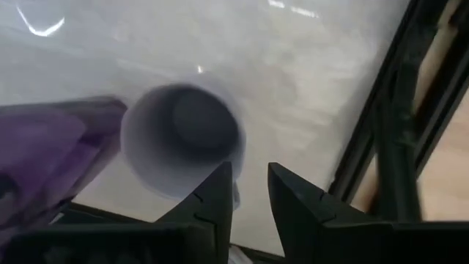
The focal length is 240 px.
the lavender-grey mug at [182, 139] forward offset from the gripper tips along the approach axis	147mm
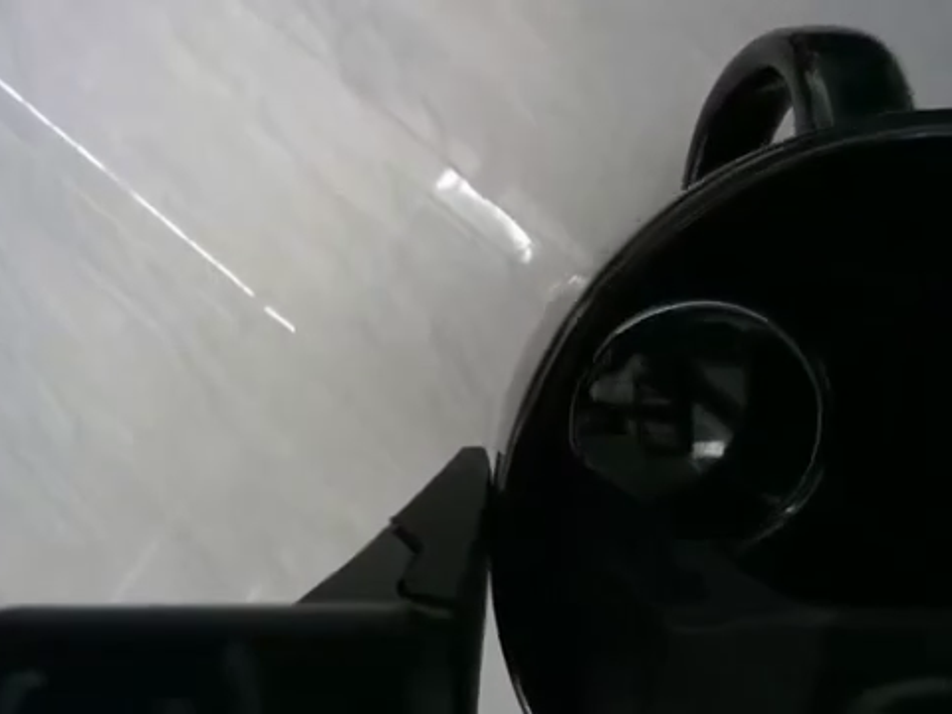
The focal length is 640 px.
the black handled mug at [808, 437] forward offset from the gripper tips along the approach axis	35mm
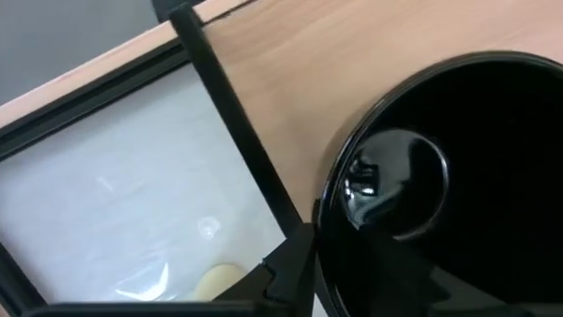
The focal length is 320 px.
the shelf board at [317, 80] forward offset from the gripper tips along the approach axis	97mm
